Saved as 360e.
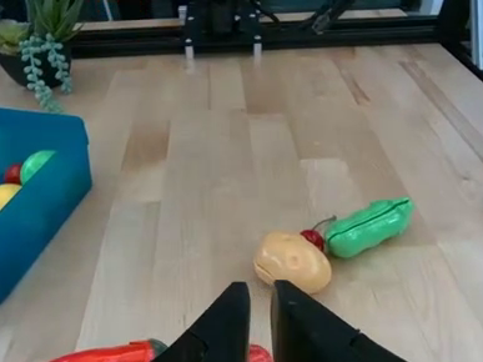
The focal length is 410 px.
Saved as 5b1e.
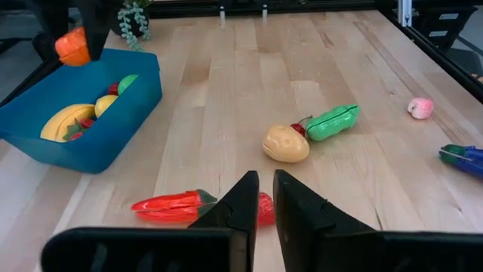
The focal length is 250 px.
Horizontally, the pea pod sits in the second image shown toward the right.
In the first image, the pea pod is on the right.
